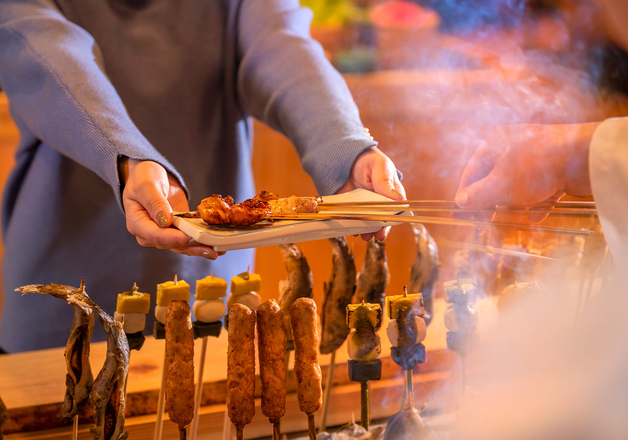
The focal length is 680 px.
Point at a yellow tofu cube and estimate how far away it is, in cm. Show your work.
Location: (405, 302)
Edges: (386, 305), (423, 302)
Size in the image = √((423 - 386)² + (305 - 302)²) = 37 px
Real size ≈ 4.2 cm
Depth = focal length · real size / size in the image = 680 · 4.2 / 37 = 77.2 cm
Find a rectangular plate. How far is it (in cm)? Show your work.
Location: (286, 226)
Edges: (173, 224), (410, 213)
Size in the image = √((410 - 173)² + (224 - 213)²) = 237 px
Real size ≈ 26.3 cm
Depth = focal length · real size / size in the image = 680 · 26.3 / 237 = 75.5 cm
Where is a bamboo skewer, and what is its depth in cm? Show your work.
Location: (438, 221)
Edges: (267, 216), (591, 231)
Size in the image = √((591 - 267)² + (231 - 216)²) = 324 px
Real size ≈ 30.1 cm
Depth = focal length · real size / size in the image = 680 · 30.1 / 324 = 63.2 cm
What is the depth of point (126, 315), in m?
0.77
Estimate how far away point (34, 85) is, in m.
0.98
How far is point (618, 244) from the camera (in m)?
0.61
